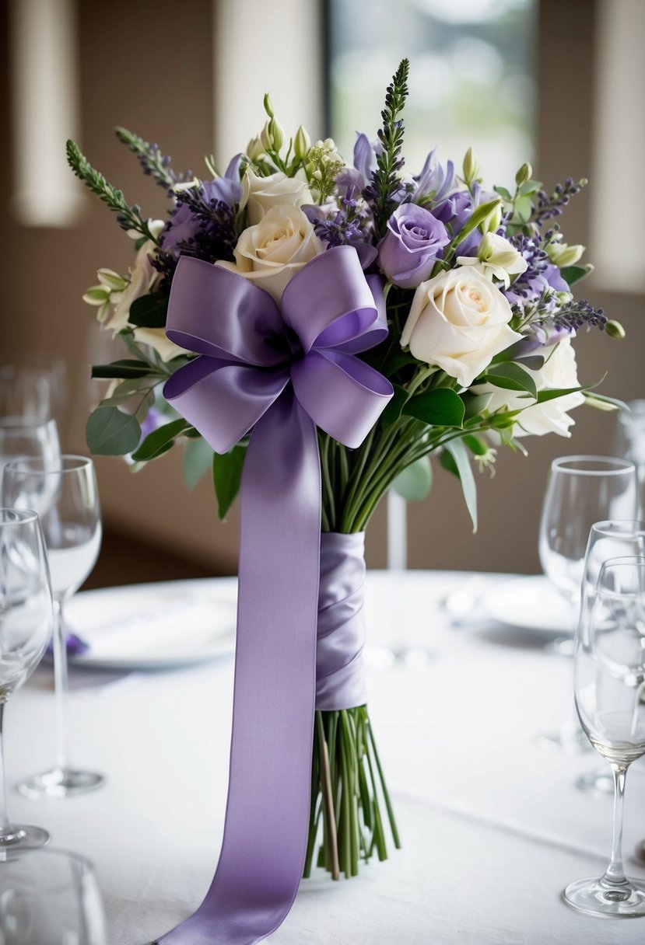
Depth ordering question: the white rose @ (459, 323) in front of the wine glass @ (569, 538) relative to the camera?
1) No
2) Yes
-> 2)
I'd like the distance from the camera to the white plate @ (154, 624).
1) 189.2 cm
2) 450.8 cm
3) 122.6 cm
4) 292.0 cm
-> 3)
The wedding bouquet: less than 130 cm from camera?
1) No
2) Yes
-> 2)
